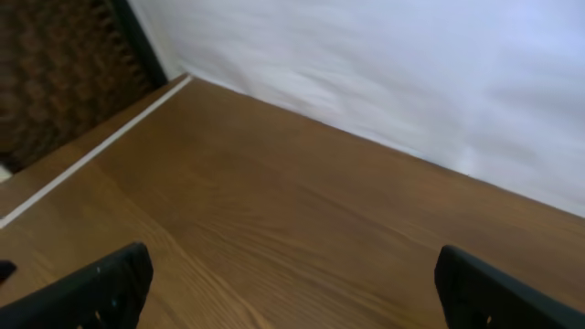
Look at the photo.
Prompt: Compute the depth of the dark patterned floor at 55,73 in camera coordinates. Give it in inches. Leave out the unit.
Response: 30.7

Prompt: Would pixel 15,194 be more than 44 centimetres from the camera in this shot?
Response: Yes

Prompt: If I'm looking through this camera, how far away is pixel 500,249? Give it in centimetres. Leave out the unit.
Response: 41.5

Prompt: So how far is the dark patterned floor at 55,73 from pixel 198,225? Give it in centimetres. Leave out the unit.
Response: 63.1

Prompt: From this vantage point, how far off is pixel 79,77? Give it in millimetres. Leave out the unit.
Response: 831

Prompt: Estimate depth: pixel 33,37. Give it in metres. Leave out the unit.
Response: 0.724

